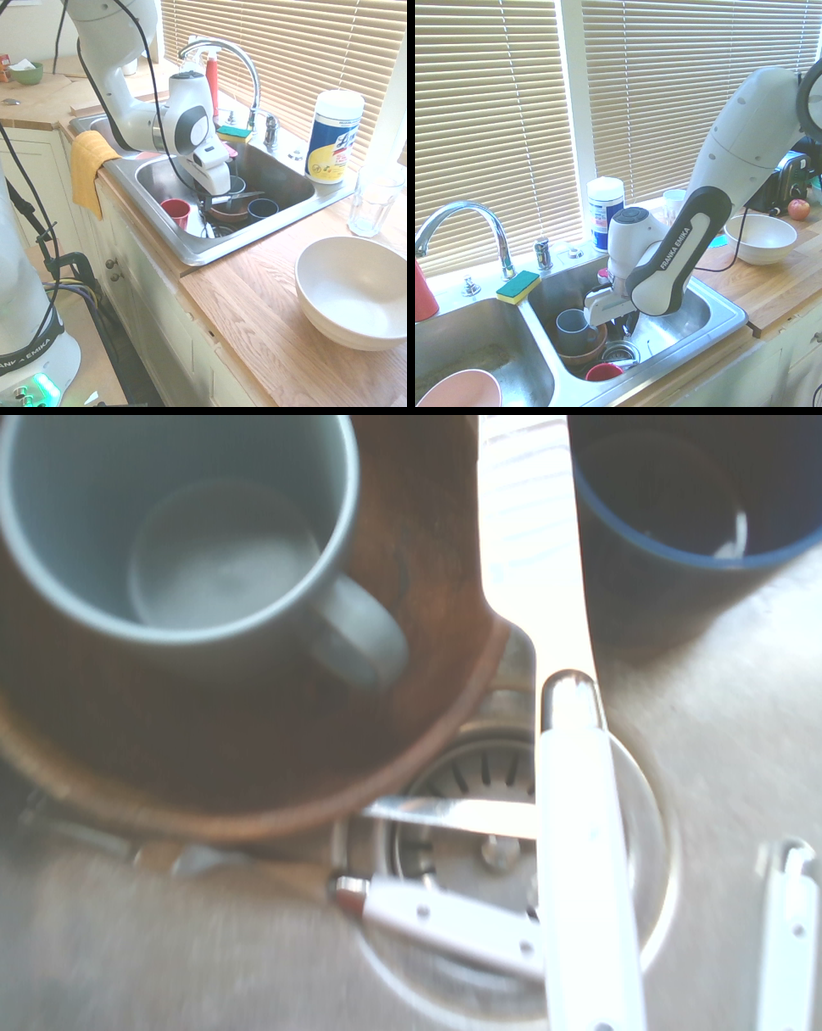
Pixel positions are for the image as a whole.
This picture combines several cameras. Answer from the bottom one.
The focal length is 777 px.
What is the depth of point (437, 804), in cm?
28.1
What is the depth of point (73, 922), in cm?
27.0
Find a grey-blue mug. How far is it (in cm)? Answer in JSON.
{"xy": [205, 556], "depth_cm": 26.5}
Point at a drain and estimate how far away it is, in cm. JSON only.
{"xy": [500, 845], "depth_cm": 27.9}
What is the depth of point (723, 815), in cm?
27.4
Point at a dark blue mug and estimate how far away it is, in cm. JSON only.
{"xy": [682, 556], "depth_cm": 19.6}
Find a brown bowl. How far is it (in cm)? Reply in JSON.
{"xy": [258, 754], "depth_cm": 26.9}
